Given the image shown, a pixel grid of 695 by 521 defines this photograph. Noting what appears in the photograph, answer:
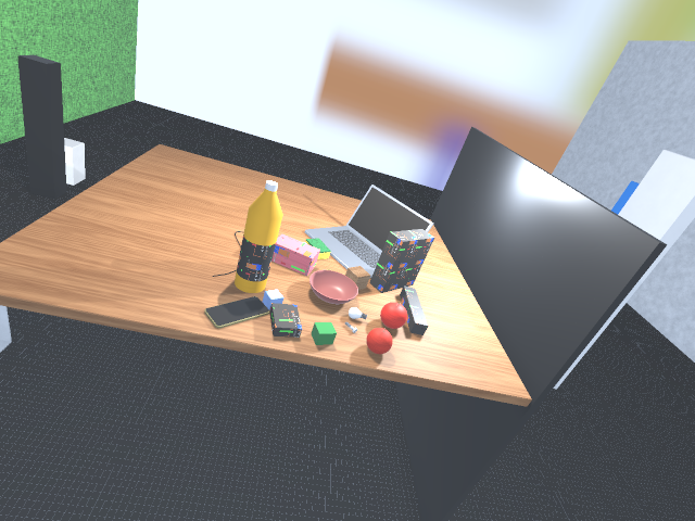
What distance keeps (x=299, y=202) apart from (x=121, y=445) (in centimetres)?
113.8

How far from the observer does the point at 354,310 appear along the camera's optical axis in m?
1.093

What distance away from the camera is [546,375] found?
1014 mm

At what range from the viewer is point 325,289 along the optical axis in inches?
46.88

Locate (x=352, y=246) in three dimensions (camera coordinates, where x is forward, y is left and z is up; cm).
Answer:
(148.0, -1.9, 5.2)

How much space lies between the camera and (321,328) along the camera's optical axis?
97.3cm

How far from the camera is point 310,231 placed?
1484mm

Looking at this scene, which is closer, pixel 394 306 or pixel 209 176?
pixel 394 306

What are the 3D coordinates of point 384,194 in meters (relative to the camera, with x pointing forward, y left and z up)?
(1.555, -0.151, 0.264)

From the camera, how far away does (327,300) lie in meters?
1.099

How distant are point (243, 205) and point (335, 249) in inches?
16.52

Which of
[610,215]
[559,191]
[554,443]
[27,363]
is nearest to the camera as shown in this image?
[610,215]

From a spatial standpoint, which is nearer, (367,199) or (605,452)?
(367,199)

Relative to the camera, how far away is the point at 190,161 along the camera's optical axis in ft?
5.779

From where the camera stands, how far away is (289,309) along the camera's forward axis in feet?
3.316

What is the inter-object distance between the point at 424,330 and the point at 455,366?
132mm

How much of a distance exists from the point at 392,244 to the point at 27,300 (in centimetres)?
92.1
